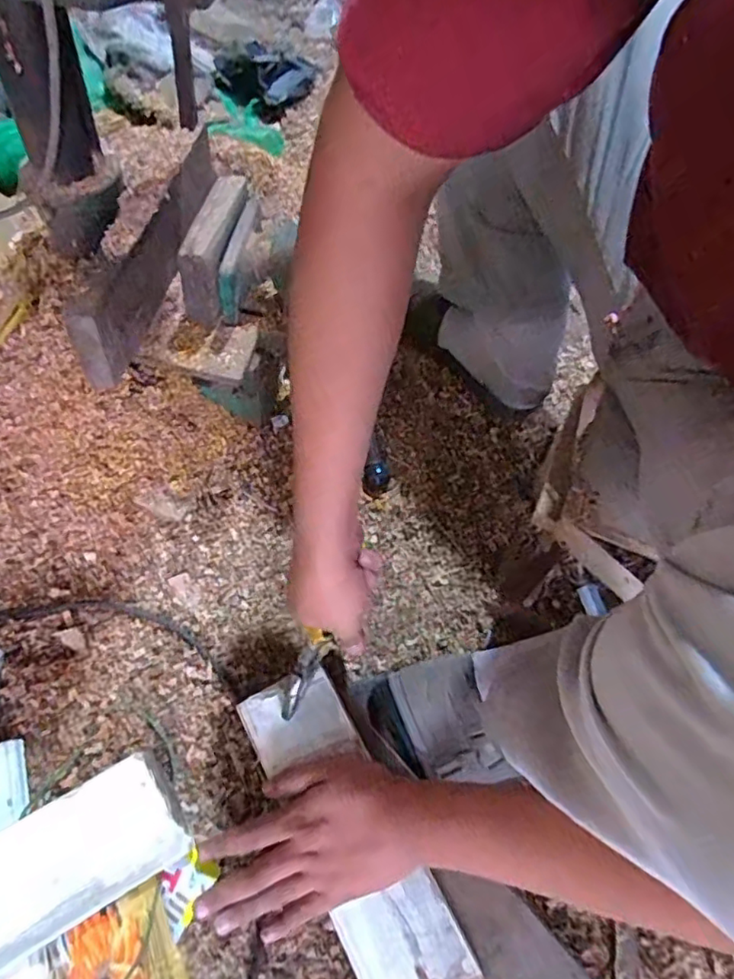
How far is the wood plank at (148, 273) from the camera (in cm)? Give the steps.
Edges: (205, 125), (82, 370)
Physical size ≈ 25.6 cm
Size in pixels = √((205 - 82)² + (370 - 125)²) = 274 px
Focal length ≈ 580 px
Depth = focal length · physical size / size in pixels = 580 · 25.6 / 274 = 54.2 cm
